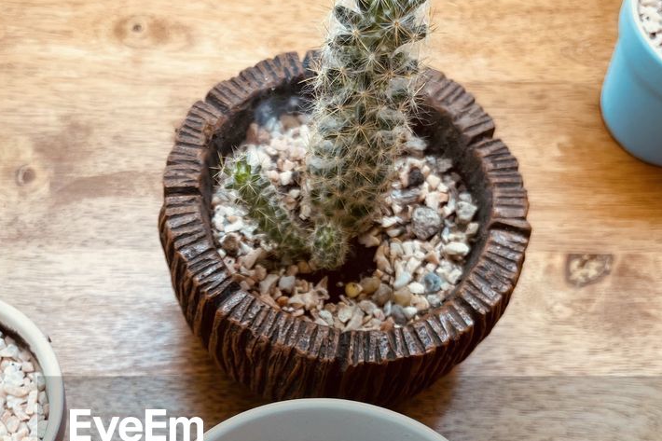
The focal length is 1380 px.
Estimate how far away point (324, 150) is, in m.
0.317
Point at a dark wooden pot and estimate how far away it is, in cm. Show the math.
Pixel: (310, 343)
Edge pixels: (163, 239), (521, 268)
Size in pixels = √((521 - 163)² + (268 - 239)²) = 359 px
True size ≈ 8.4 cm
Distance from the camera = focal length · true size / size in pixels = 1380 · 8.4 / 359 = 32.3 cm
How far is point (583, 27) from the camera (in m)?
0.399
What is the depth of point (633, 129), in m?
0.378
